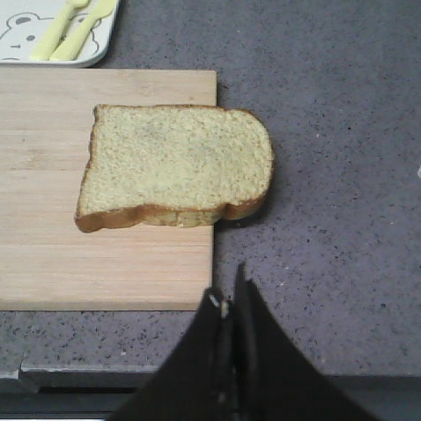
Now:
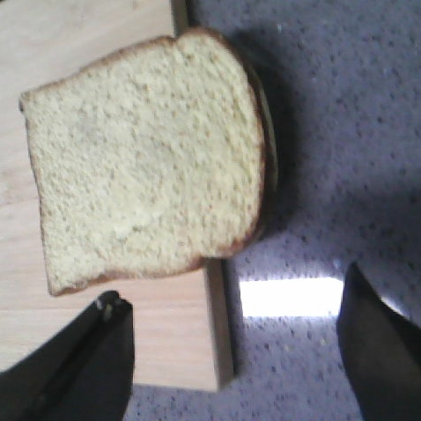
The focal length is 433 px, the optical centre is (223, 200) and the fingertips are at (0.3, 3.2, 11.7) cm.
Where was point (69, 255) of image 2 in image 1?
[108, 193]
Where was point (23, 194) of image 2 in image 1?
[48, 165]
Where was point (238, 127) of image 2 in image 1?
[259, 151]
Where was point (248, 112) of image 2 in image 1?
[267, 146]
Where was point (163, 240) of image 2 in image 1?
[199, 192]
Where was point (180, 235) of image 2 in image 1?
[213, 191]
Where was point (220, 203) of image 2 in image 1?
[244, 181]
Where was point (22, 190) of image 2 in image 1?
[49, 163]
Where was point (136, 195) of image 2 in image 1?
[183, 168]
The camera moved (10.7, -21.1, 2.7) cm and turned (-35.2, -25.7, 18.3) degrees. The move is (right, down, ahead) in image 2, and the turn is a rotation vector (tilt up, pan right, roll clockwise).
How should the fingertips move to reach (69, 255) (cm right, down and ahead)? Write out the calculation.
In image 1: (108, 193)
Lens distortion: small
With the camera's turn undone = (108, 193) rotated by (35.2, 25.7, -18.3) degrees = (260, -99)
Parallax in y = -99 − 255 = -354 px
Pixels from centre = -99 − 200 = -299 px
Depth = (focal length × move down − pixels from centre × move ahead) / parallax = (433 × (-21.1) − (-299) × 2.7) / (-354) = (-9136.3 − (-807.3)) / (-354) = -8329 / (-354) = 23.5 cm
Right of the camera = (x − centre x) × depth / focal length = (69 − 223) × 23.5 / 433 = -8.4 cm
Down from the camera = (y − centre y) × depth / focal length = (255 − 200) × 23.5 / 433 = 3.0 cm
From the fingertips = (right, down, depth) − fingertips = (-8.4, 3.0, 23.5) − (0.3, 3.2, 11.7) = (-8.7, -0.2, 11.8) cm
Between the fingers? no
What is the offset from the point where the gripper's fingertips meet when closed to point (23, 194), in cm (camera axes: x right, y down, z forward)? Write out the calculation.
In image 1: (48, 165)
Lens distortion: small
With the camera's turn undone = (48, 165) rotated by (35.2, 25.7, -18.3) degrees = (187, -100)
Parallax in y = -100 − 194 = -294 px
Pixels from centre = -100 − 200 = -300 px
Depth = (focal length × move down − pixels from centre × move ahead) / parallax = (433 × (-21.1) − (-300) × 2.7) / (-294) = (-9136.3 − (-810)) / (-294) = -8326.3 / (-294) = 28.3 cm
Right of the camera = (x − centre x) × depth / focal length = (23 − 223) × 28.3 / 433 = -13.1 cm
Down from the camera = (y − centre y) × depth / focal length = (194 − 200) × 28.3 / 433 = -0.4 cm
From the fingertips = (right, down, depth) − fingertips = (-13.1, -0.4, 28.3) − (0.3, 3.2, 11.7) = (-13.4, -3.6, 16.6) cm
Between the fingers? no
